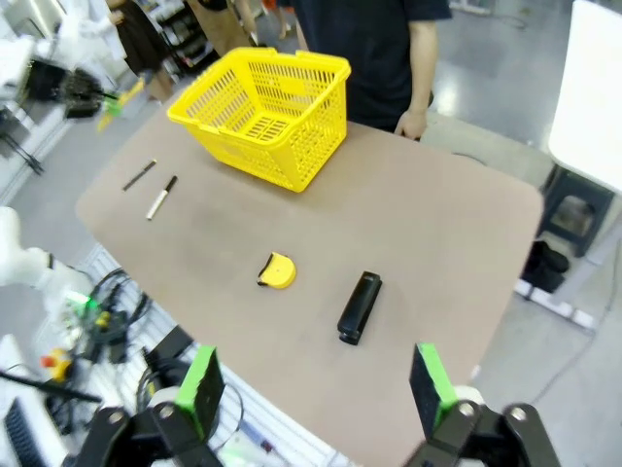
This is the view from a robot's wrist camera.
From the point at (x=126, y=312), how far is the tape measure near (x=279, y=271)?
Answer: 21.7 inches
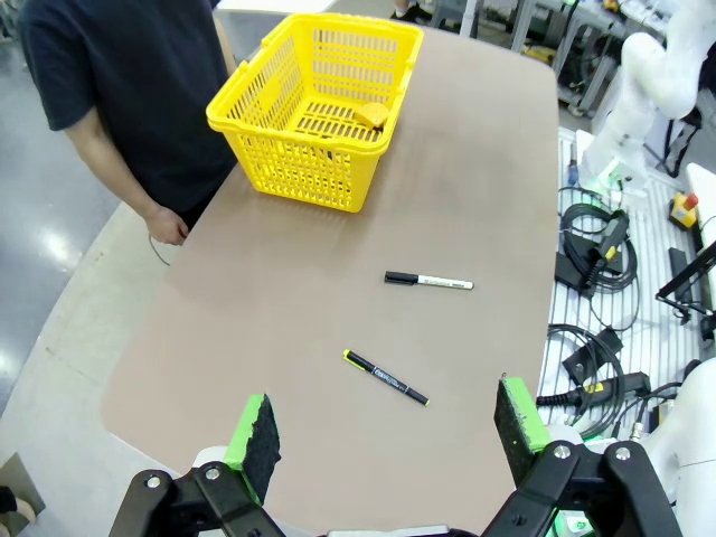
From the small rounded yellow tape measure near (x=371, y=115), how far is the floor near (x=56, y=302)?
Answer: 66.2 inches
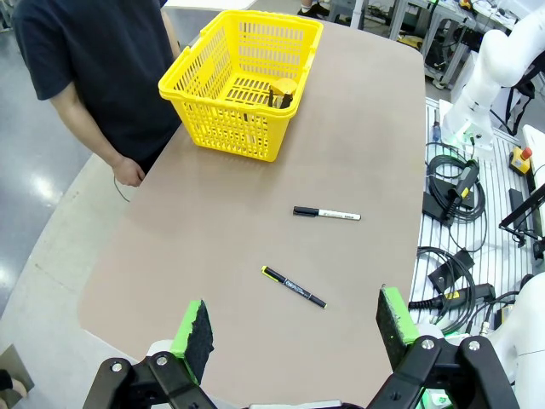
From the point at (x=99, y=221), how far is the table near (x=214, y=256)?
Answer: 52.2 inches
